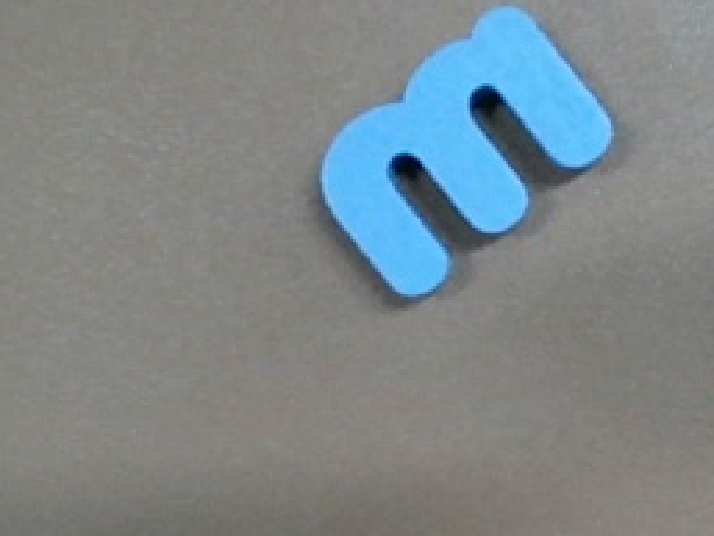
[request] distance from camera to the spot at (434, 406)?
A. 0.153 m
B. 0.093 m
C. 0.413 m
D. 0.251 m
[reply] A
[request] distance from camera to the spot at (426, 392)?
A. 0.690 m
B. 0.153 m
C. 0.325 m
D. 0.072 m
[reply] B
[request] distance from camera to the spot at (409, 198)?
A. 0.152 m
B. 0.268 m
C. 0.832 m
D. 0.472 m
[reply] A
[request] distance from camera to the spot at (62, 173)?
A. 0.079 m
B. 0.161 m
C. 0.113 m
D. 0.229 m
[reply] B
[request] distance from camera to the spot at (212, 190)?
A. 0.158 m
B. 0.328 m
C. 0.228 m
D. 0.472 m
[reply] A
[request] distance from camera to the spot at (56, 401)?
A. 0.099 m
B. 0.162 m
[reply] B
